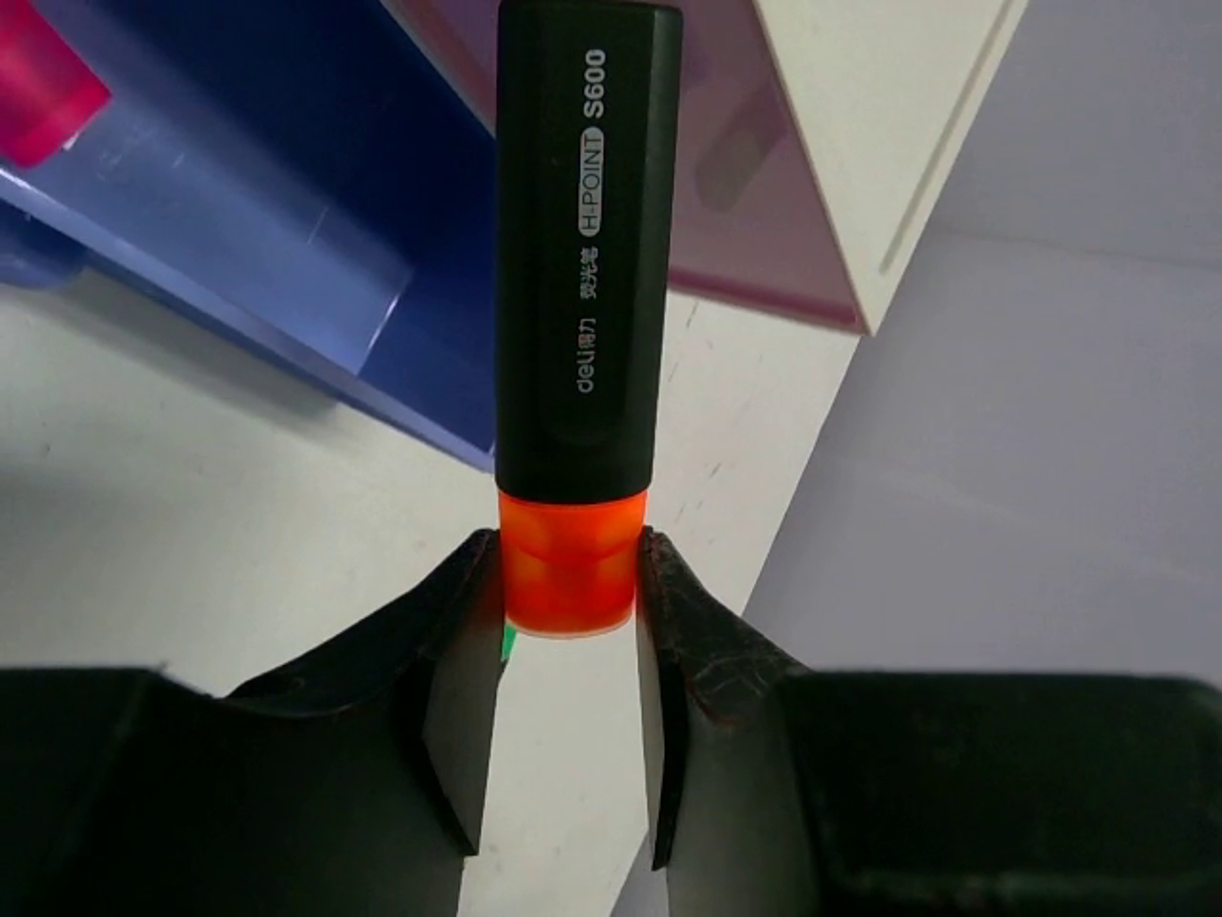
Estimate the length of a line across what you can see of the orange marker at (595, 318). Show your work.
Physical size ≈ 2.5 cm
Endpoints: (498, 316), (662, 320)
Apparent size = sqrt((662 - 498)^2 + (320 - 316)^2) = 164 px
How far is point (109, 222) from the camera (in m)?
0.187
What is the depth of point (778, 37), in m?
0.108
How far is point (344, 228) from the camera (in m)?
0.236
